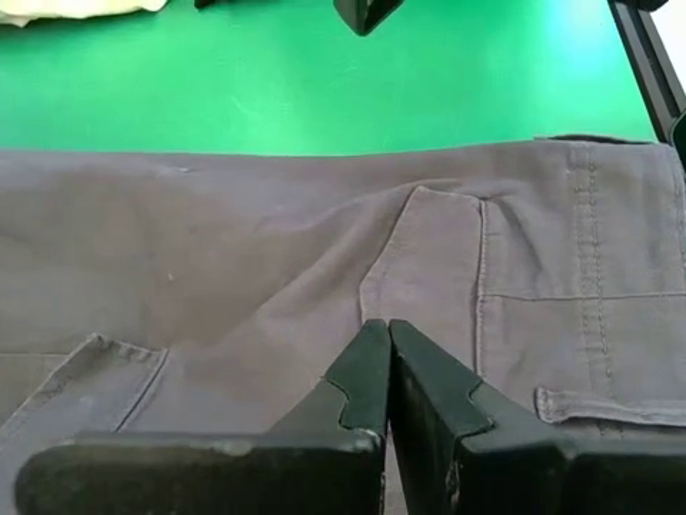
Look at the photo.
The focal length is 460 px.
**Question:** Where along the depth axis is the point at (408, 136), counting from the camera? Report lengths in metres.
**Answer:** approximately 0.314m

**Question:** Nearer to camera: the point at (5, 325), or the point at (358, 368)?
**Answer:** the point at (358, 368)

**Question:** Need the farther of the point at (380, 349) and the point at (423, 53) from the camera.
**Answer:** the point at (423, 53)

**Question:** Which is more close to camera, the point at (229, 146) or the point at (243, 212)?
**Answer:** the point at (243, 212)

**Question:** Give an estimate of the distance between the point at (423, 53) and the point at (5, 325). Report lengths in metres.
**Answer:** approximately 0.335m

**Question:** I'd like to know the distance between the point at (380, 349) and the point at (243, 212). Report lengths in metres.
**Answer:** approximately 0.210m

